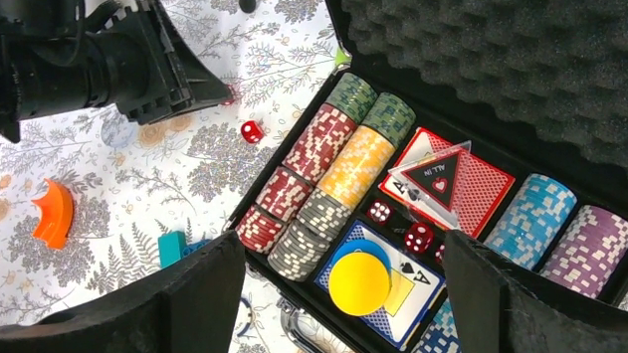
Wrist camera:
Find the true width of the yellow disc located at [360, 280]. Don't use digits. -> five centimetres
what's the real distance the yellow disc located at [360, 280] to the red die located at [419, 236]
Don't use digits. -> six centimetres
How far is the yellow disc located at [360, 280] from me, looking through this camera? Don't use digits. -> thirty-four centimetres
